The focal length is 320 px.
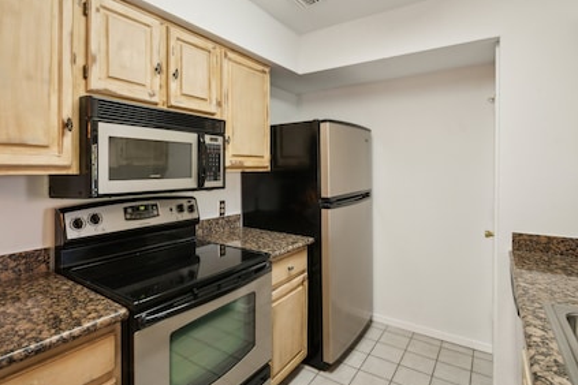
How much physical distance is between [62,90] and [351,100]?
232 centimetres

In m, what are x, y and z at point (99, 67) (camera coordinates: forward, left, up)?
(1.28, 0.82, 0.54)

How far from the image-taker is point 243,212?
2538 mm

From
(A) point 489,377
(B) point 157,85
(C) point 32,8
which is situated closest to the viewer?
(C) point 32,8

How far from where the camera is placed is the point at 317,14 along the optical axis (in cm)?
217

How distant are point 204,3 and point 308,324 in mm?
2147

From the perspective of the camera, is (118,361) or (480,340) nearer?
(118,361)

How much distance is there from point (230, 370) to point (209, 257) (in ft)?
1.72

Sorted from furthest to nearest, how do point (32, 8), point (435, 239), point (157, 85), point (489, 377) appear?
point (435, 239) → point (489, 377) → point (157, 85) → point (32, 8)

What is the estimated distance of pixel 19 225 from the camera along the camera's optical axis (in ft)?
4.39

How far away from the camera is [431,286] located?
8.95 ft

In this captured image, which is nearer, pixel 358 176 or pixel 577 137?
pixel 577 137

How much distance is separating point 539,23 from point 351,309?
2.14 metres

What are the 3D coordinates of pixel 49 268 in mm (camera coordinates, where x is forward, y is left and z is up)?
(1423, 1105, -342)

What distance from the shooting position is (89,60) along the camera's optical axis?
1.25 meters

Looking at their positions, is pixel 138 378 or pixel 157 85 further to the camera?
pixel 157 85

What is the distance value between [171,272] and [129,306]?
33cm

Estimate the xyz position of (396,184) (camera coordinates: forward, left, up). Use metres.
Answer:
(2.78, -0.92, 0.08)

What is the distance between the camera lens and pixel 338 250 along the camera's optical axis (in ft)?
7.43

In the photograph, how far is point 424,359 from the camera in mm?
2442

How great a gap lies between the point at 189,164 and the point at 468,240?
2.18 meters

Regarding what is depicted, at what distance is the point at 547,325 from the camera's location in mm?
1077

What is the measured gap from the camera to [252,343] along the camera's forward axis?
1.63 m
